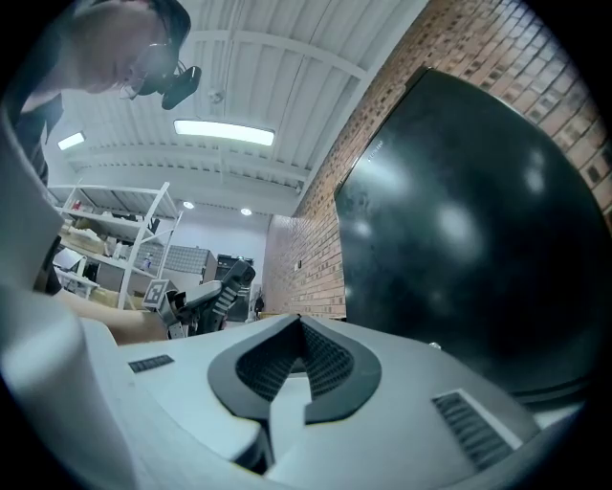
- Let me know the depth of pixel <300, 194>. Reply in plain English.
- About 2.26 m from the camera.
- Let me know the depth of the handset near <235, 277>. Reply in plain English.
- About 0.27 m from the camera.
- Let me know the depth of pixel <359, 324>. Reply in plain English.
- About 0.25 m from the camera.
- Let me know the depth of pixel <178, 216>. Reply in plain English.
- About 1.61 m from the camera.
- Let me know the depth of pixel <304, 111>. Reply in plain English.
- About 1.39 m from the camera.
